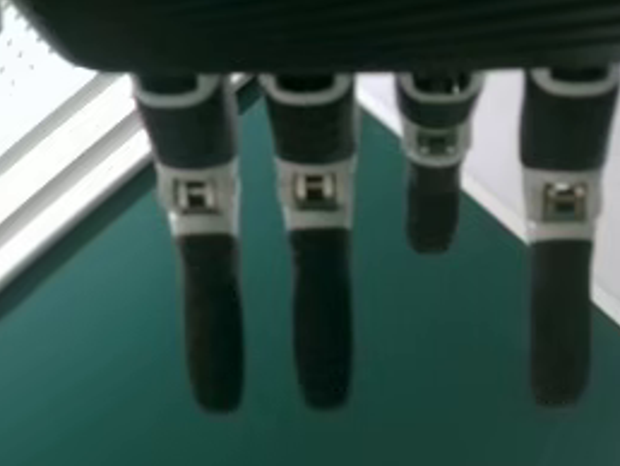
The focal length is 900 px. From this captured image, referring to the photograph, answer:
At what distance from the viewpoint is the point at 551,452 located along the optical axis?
1.873 feet

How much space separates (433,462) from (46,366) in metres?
0.323

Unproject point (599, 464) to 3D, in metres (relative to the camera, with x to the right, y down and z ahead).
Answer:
(0.188, 0.150, 0.558)

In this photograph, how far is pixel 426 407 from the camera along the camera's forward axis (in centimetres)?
61.1

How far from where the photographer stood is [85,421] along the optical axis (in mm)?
678

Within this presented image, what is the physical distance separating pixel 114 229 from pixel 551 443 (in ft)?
1.309

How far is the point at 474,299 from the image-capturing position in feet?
2.098

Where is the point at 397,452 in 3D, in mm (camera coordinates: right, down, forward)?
(59, 150, 602)

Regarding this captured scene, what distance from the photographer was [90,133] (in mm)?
810

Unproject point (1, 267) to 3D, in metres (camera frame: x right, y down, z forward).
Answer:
(-0.270, 0.028, 0.768)

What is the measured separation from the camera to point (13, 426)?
0.692m

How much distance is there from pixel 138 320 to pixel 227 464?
14.5cm

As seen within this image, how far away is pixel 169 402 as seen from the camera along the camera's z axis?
2.192ft

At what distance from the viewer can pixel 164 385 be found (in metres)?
0.675

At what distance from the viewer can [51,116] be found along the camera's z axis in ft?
2.734
